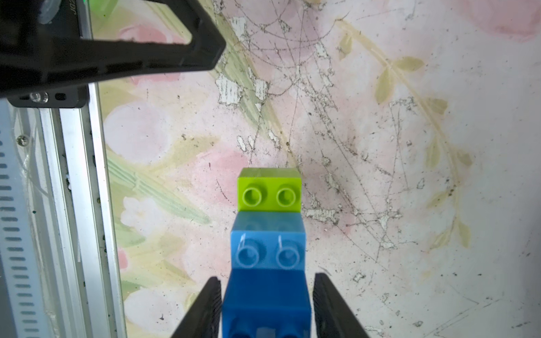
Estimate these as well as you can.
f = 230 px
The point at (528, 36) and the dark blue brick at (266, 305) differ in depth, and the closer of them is the dark blue brick at (266, 305).
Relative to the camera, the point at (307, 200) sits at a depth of 24 cm.
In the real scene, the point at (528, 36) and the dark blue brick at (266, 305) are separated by 30 cm, point to point.
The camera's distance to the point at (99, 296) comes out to 26 cm.
